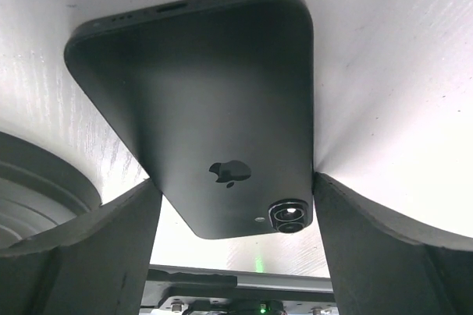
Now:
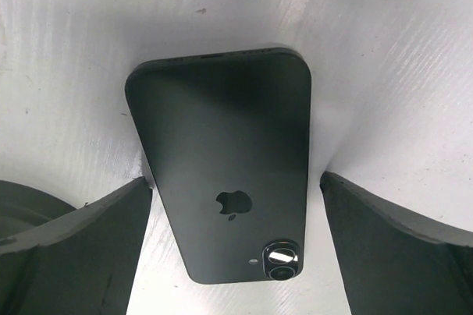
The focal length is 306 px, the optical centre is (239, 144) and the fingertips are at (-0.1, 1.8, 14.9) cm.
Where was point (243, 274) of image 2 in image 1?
[250, 230]
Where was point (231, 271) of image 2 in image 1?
[236, 228]
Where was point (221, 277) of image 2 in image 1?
[226, 233]
